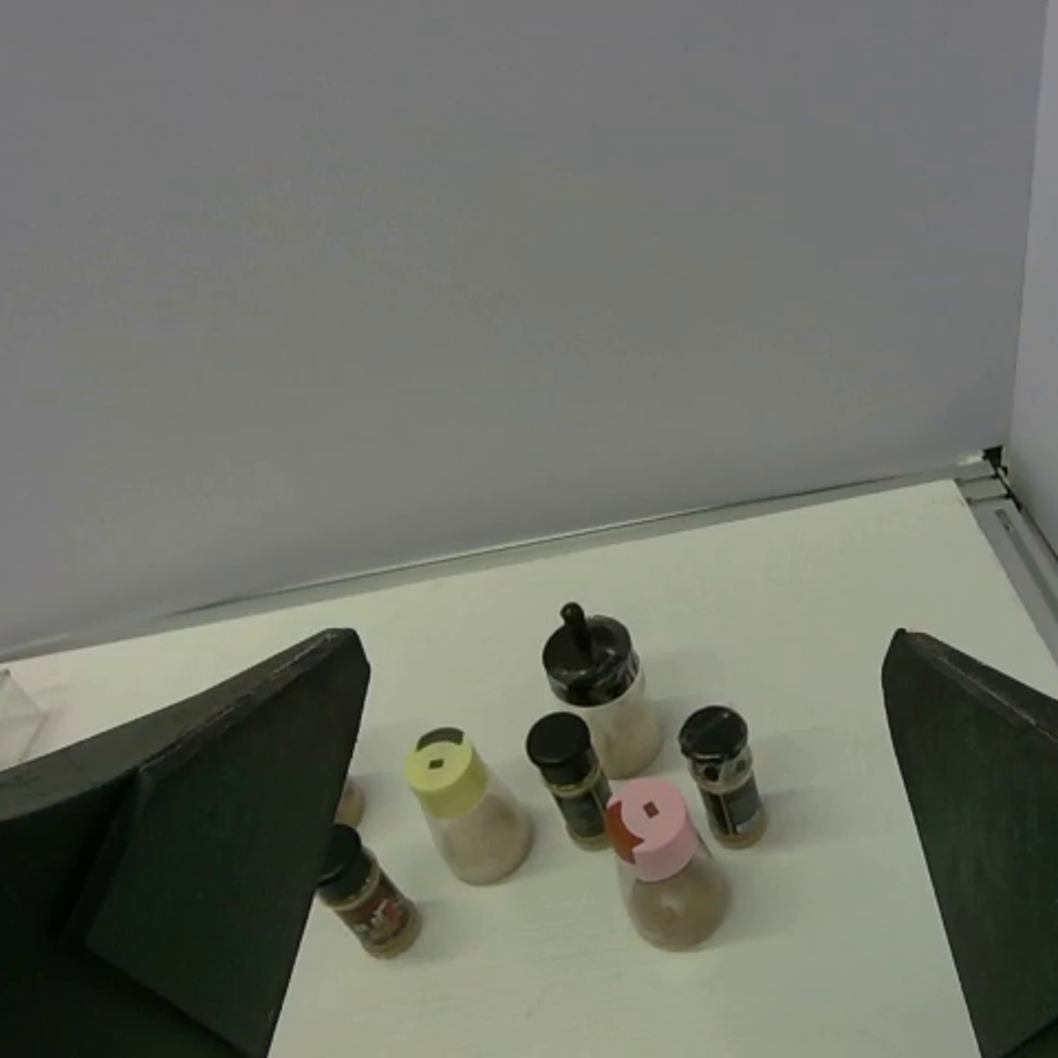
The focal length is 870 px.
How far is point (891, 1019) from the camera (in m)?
0.47
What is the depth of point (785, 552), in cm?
75.9
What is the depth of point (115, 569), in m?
0.86
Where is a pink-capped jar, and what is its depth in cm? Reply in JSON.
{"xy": [664, 860], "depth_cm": 47.0}
